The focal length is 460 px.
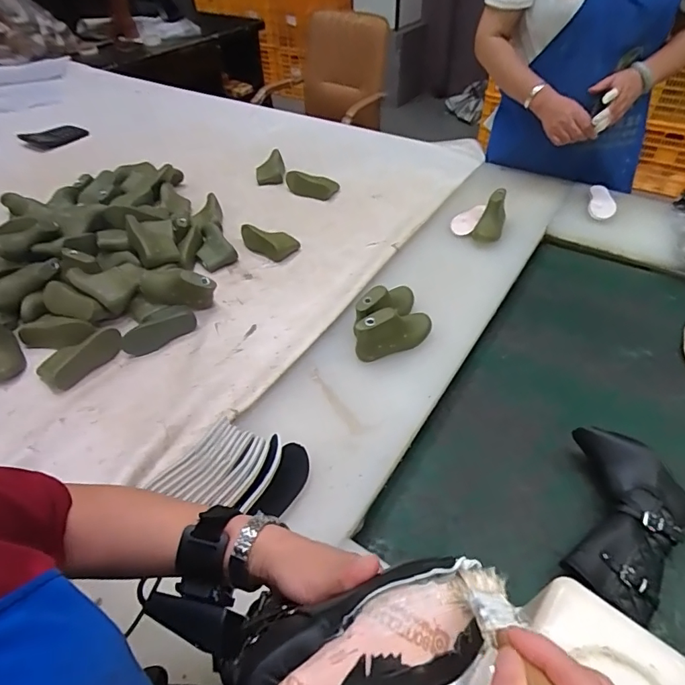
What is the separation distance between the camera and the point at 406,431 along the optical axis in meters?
0.685

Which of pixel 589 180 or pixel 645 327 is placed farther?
pixel 589 180

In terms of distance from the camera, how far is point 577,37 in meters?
1.016

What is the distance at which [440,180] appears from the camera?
1.203 metres

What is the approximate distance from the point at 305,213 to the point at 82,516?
90.4 cm

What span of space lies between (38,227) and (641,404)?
114.2 centimetres

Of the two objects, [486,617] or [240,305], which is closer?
[486,617]

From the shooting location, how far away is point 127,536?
0.351 m

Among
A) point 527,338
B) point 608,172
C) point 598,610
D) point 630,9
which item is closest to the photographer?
point 598,610

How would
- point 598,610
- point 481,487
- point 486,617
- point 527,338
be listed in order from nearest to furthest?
1. point 486,617
2. point 598,610
3. point 481,487
4. point 527,338

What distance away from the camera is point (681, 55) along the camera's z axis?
3.534ft

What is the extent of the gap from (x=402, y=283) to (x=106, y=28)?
218.3 cm

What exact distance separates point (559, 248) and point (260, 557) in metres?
0.981

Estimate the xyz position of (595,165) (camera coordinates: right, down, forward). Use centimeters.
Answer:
(62.0, -43.4, 113.3)

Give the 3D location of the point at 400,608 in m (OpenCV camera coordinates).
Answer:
(0.032, 0.148, 0.257)

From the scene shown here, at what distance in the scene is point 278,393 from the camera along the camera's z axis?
2.389ft

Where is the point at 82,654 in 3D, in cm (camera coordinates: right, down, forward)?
(-11.9, 14.2, 21.1)

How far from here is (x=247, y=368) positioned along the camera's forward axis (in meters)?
0.765

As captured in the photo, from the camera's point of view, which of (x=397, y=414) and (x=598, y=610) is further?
(x=397, y=414)

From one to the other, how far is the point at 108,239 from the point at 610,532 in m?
0.992

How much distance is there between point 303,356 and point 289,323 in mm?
95

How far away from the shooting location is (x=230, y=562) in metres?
0.339

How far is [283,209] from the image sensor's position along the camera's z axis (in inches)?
45.51
